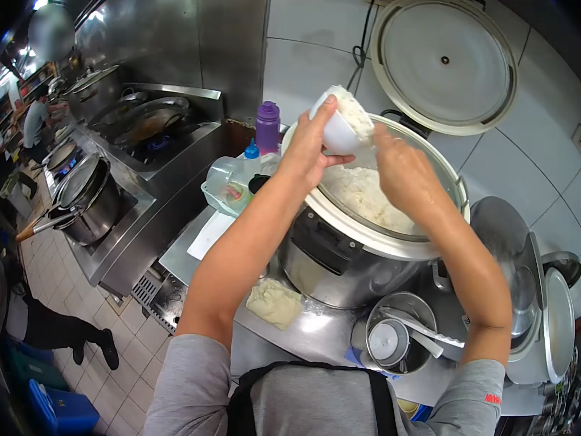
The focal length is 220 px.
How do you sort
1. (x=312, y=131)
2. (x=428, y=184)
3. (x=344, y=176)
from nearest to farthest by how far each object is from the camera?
(x=428, y=184)
(x=312, y=131)
(x=344, y=176)

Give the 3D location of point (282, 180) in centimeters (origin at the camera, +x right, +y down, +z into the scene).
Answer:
(-0.9, -4.4, 25.6)

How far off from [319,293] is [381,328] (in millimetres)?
179

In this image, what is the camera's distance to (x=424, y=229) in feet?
0.70

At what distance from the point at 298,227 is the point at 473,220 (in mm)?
425

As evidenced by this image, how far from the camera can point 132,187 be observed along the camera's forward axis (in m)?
0.77

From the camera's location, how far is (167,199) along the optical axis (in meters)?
0.80

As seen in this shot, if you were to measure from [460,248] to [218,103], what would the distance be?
96.1 cm

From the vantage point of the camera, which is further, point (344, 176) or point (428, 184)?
point (344, 176)

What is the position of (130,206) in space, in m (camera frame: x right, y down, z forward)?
(-0.642, -0.056, 0.723)

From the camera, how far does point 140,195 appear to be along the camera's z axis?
0.76 m

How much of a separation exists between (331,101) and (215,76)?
2.482 ft

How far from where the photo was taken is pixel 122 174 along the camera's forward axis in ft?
2.64

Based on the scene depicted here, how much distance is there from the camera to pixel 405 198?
0.22 m

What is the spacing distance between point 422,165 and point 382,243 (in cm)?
11.1

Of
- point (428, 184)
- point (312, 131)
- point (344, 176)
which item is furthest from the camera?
point (344, 176)

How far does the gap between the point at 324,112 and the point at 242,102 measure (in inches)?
27.34

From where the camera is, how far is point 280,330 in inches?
19.25

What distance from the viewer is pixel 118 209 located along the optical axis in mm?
696

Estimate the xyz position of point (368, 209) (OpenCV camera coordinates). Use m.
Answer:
(0.175, -0.020, 0.482)

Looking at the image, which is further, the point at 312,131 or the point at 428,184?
the point at 312,131

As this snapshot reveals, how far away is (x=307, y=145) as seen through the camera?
0.25m
